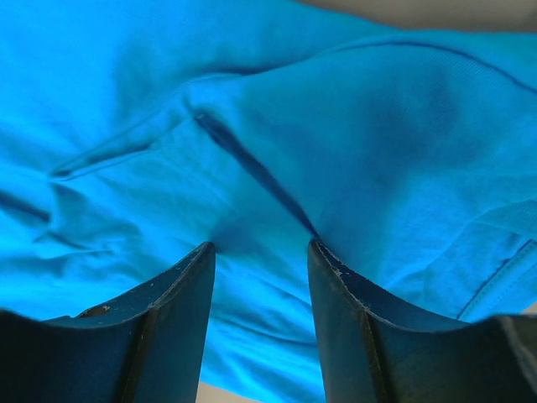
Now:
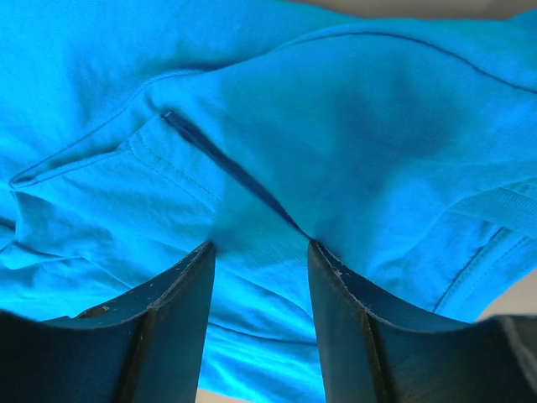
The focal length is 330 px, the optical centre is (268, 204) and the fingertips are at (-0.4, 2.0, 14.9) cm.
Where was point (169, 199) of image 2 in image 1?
[194, 199]
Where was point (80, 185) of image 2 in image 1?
[111, 183]
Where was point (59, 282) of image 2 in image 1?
[87, 273]
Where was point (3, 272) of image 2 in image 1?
[36, 261]
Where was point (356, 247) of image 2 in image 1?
[376, 254]
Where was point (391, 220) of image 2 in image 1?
[414, 229]
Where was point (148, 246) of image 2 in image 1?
[173, 243]
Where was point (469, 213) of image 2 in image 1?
[497, 225]
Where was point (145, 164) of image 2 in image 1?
[175, 164]
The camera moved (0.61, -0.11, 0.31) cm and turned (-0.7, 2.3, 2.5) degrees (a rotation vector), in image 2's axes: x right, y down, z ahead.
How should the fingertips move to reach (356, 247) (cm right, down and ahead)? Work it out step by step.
Same point in image 1: (376, 254)
Lens distortion: small
With the camera's turn undone = (376, 254) rotated by (0.7, -2.3, -2.5) degrees = (363, 245)
Disparity in x = 363 - 356 = 7 px, too small to triangulate
Depth by eye ≈ 14.8 cm
Right of the camera = (x - centre x) × depth / focal length = (356 - 268) × 14.8 / 330 = 3.9 cm
Down from the camera = (y - centre y) × depth / focal length = (247 - 204) × 14.8 / 330 = 1.9 cm
Offset = (right, down, depth) - fingertips = (3.9, 1.9, 14.8) - (-0.4, 2.0, 14.9) = (4.3, -0.1, -0.1) cm
Is that point where the fingertips would close? maybe
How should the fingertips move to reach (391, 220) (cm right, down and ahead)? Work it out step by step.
Same point in image 1: (414, 229)
Lens distortion: small
With the camera's turn undone = (414, 229) rotated by (0.7, -2.3, -2.5) degrees = (399, 219)
Disparity in x = 399 - 391 = 8 px, too small to triangulate
Depth by eye ≈ 13.8 cm
Right of the camera = (x - centre x) × depth / focal length = (391 - 268) × 13.8 / 330 = 5.1 cm
Down from the camera = (y - centre y) × depth / focal length = (220 - 204) × 13.8 / 330 = 0.7 cm
Offset = (right, down, depth) - fingertips = (5.1, 0.7, 13.8) - (-0.4, 2.0, 14.9) = (5.5, -1.3, -1.1) cm
Is that point where the fingertips would close? no
